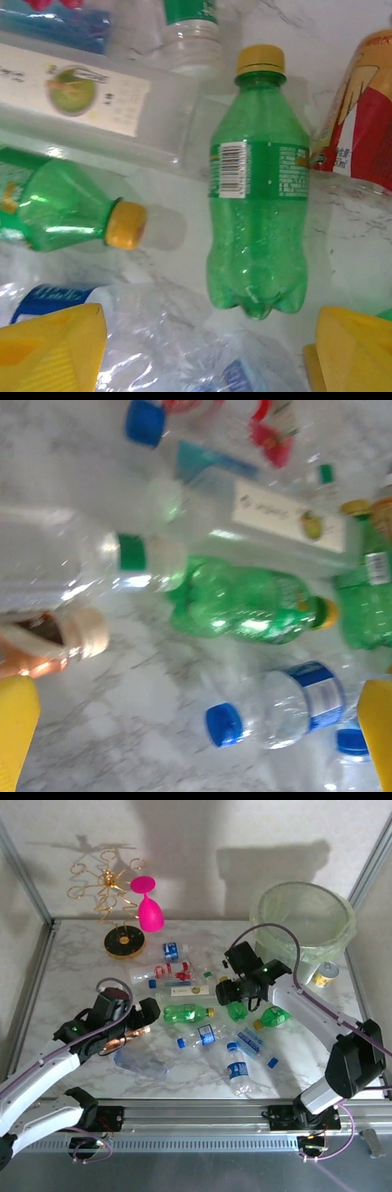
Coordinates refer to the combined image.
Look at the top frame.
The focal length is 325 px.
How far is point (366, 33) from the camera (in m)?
0.232
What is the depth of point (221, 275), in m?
0.191
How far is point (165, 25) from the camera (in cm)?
20.4
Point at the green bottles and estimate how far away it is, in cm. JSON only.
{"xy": [257, 219], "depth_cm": 17.9}
